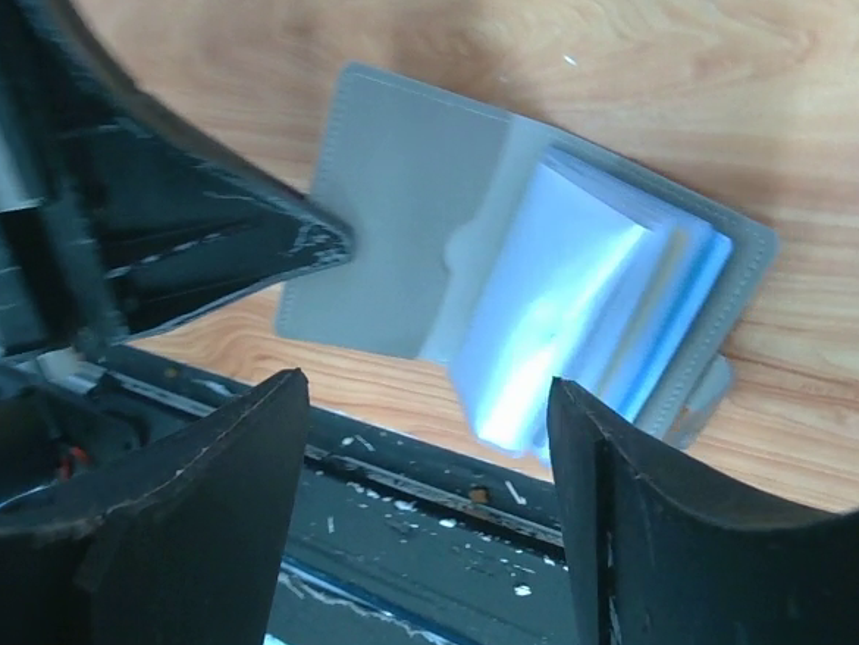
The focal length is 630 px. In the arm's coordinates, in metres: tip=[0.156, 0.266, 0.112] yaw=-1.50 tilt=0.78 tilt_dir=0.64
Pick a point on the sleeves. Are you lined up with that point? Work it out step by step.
Sleeves: pixel (567, 306)
Where the gripper would land if lowered vertically: (531, 321)
Gap right in the picture ~ 0.012 m
Gap up in the picture ~ 0.007 m
Picture right, in the arm's axes = (cos(yaw), sin(yaw)) = (cos(-1.50), sin(-1.50)) = (0.071, -0.997)
Picture up, in the arm's axes = (-sin(yaw), cos(yaw)) = (0.997, 0.071)
Move = gap right * picture right + gap up * picture up = 0.012 * (0.071, -0.997) + 0.007 * (0.997, 0.071) = (0.008, -0.011) m
Target = tip + move = (0.156, 0.266) + (0.008, -0.011) = (0.164, 0.255) m
Length of the move = sqrt(0.008**2 + (-0.011)**2) = 0.014 m
Lined up (within 0.02 m)? 0.014 < 0.02, so yes
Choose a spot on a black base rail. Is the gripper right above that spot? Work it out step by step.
Black base rail: pixel (451, 529)
Where the gripper would land if lowered vertically: (531, 321)
Gap right in the picture ~ -0.051 m
Gap up in the picture ~ -0.113 m
Picture right, in the arm's axes = (cos(yaw), sin(yaw)) = (cos(-1.50), sin(-1.50)) = (0.071, -0.997)
Picture up, in the arm's axes = (-sin(yaw), cos(yaw)) = (0.997, 0.071)
Move = gap right * picture right + gap up * picture up = -0.051 * (0.071, -0.997) + (-0.113) * (0.997, 0.071) = (-0.116, 0.043) m
Target = tip + move = (0.156, 0.266) + (-0.116, 0.043) = (0.040, 0.309) m
Length of the move = sqrt((-0.116)**2 + 0.043**2) = 0.124 m
Lined up (within 0.02 m)? 0.124 >= 0.02, so no
